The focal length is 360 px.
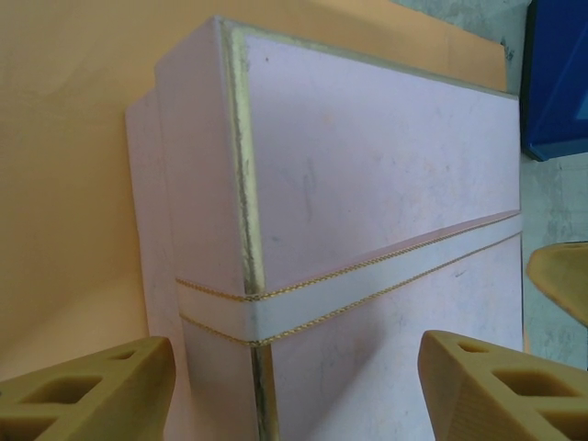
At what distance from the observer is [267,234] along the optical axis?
2.71 inches

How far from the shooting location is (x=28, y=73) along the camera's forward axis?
0.101 metres

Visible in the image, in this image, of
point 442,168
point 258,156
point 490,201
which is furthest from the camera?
point 490,201

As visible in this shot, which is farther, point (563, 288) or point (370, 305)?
point (563, 288)

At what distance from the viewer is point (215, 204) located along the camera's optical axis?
71 millimetres

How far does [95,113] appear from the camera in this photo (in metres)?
0.112

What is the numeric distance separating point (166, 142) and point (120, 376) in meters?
0.053

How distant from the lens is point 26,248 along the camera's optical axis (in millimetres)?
102

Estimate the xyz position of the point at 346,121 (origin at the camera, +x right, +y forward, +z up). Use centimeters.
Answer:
(1.3, 8.3, 2.2)

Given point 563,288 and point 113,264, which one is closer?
point 113,264

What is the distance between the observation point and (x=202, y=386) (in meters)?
0.087

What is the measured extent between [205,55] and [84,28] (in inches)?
2.76

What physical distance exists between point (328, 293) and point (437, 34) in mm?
236

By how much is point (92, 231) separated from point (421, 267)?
0.103 meters

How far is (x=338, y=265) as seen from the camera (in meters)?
0.082

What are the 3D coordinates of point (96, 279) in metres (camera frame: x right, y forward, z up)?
(-0.062, 0.114, -0.020)

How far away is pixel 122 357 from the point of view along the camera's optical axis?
8.0 cm

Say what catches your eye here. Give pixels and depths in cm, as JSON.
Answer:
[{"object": "gift box", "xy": [367, 184], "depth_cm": 8.9}, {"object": "paper", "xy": [65, 184], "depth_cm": 10.8}]
